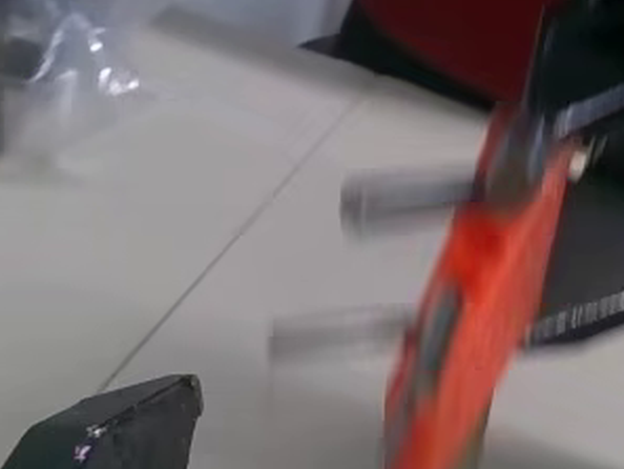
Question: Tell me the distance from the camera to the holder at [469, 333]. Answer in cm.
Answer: 8.8 centimeters

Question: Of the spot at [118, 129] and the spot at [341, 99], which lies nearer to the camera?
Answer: The spot at [118, 129]

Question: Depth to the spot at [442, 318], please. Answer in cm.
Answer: 8.8 centimeters

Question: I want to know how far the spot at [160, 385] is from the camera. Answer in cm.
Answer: 9.4 centimeters

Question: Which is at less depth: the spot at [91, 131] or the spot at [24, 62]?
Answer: The spot at [24, 62]

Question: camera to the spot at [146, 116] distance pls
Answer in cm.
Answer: 53.8 centimeters

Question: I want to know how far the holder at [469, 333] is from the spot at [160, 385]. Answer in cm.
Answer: 3.5 centimeters

